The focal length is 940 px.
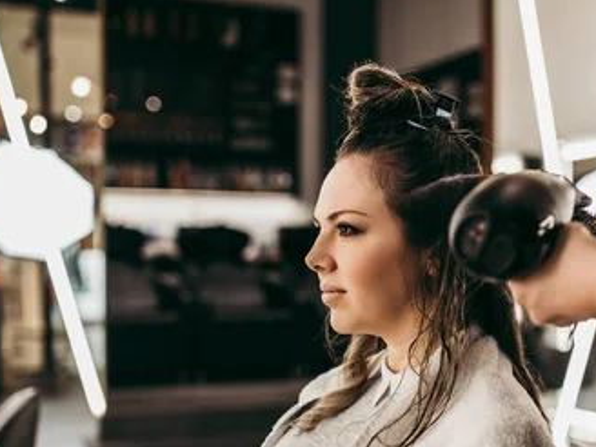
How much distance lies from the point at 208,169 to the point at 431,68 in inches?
79.0

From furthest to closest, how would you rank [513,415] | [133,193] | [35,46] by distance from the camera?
[35,46] → [133,193] → [513,415]

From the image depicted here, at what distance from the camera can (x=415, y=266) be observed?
1434mm

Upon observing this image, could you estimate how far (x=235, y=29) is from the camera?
7.84 metres

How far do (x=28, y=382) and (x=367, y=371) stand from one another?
8552mm

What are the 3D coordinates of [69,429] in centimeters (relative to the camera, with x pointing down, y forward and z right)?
(149, 689, -164)

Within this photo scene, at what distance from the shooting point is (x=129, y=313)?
6476mm

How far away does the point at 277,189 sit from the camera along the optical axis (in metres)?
7.93

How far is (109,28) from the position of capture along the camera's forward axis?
7582mm

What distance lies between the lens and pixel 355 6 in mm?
8013

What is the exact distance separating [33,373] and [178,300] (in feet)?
13.4

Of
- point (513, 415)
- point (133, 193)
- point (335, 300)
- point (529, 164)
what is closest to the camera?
point (513, 415)

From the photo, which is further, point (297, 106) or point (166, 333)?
point (297, 106)

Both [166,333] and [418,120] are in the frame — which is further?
[166,333]

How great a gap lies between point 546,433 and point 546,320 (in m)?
0.49

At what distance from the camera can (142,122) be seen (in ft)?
25.3

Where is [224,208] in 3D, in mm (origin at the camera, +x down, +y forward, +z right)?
(-124, 7769, -594)

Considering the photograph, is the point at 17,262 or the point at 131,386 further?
the point at 17,262

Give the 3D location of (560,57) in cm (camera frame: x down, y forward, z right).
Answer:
(-64, 356, 100)

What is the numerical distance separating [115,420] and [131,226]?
2.16 metres

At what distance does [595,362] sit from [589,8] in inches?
138

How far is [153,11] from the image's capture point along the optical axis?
757cm

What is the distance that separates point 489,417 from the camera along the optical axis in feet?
3.85
